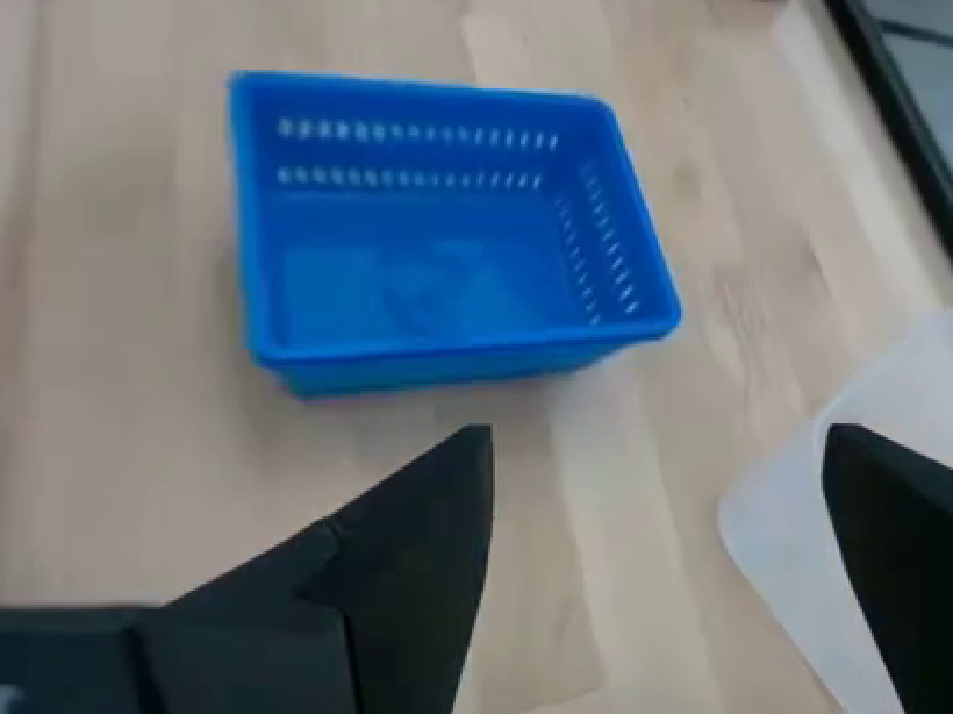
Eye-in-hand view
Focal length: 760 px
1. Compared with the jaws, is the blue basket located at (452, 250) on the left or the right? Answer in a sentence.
Horizontally, the blue basket located at (452, 250) is offset from the gripper to the left.
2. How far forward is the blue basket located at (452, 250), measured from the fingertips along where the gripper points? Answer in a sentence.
For the fingertips to be even with the blue basket located at (452, 250), the arm must advance 0.221 meters.
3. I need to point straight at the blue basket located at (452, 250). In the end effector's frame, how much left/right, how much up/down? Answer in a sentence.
The sideways and vertical offset from the gripper's axis to the blue basket located at (452, 250) is 0.069 meters to the left and 0.028 meters down.
